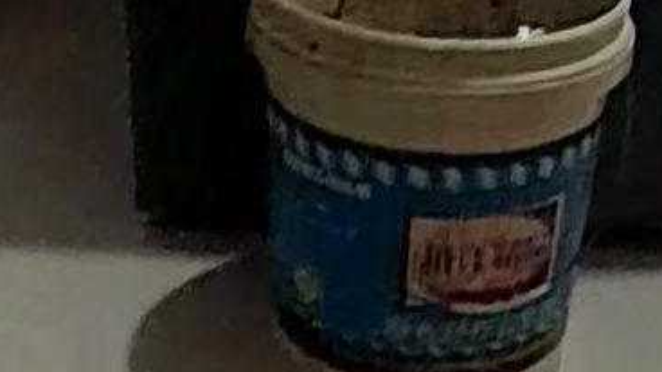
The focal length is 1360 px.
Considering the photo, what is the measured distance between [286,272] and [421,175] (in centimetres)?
14.6

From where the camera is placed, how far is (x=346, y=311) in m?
0.974

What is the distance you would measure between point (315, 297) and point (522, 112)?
0.210 m

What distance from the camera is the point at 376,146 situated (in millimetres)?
898

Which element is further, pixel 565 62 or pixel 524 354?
pixel 524 354

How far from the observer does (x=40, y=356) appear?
1146mm

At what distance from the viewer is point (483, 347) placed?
3.265ft

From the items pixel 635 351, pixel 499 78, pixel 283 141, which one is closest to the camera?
pixel 499 78

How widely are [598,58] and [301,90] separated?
0.650 ft

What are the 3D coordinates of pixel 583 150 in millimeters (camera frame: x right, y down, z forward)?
(175, -25, 946)

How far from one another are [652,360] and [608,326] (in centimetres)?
4.4

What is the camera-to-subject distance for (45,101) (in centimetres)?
142.3

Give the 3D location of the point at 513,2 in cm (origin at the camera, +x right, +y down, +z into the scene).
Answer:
(13.9, -13.9, 103.2)

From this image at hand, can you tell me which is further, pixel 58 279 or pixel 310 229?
pixel 58 279

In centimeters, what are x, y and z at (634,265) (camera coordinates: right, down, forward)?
(26.4, 6.9, 119.3)

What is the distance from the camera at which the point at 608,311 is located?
3.804 feet

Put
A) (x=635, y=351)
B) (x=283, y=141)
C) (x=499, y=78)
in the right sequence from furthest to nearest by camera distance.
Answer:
1. (x=635, y=351)
2. (x=283, y=141)
3. (x=499, y=78)

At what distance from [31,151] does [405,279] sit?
59.5cm

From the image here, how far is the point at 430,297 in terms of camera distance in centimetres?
95.8

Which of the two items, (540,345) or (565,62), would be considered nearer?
(565,62)

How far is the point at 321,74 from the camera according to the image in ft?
2.940

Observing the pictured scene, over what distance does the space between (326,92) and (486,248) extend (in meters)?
0.157

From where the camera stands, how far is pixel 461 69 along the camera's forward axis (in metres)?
0.861
